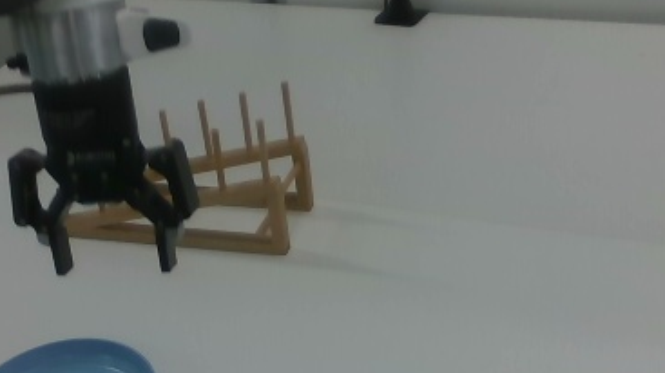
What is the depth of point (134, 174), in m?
0.851
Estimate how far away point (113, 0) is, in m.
0.803
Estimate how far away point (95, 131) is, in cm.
82.1
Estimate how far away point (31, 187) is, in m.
0.887
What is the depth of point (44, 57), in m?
0.797
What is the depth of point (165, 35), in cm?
83.6
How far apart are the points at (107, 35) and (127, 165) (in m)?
0.103
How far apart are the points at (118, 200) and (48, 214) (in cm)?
6.3
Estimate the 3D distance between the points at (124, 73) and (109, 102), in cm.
3.3
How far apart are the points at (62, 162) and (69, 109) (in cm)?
6.0
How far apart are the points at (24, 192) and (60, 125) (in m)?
0.084
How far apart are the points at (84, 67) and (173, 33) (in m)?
0.080
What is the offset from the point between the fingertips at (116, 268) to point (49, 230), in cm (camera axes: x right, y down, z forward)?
-5.3, -3.1, -1.1
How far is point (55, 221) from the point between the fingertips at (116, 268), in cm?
6.3
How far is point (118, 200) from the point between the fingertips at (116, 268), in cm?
6.6
